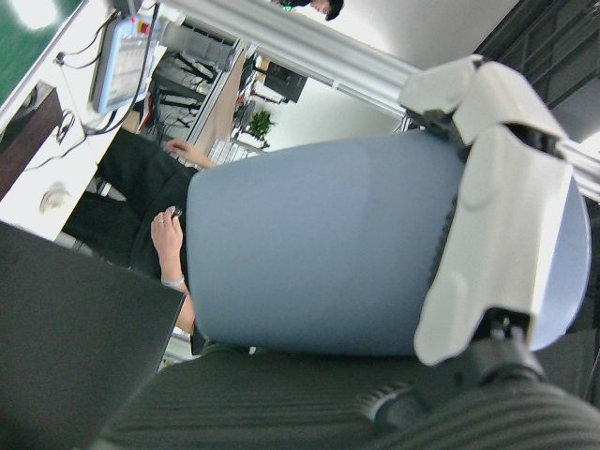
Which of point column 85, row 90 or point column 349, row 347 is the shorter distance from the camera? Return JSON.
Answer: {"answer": "point column 349, row 347"}
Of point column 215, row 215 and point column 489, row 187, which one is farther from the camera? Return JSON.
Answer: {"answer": "point column 215, row 215"}
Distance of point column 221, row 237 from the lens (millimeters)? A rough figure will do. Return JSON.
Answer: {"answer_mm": 108}
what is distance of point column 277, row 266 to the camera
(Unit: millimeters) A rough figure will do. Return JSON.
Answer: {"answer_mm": 103}
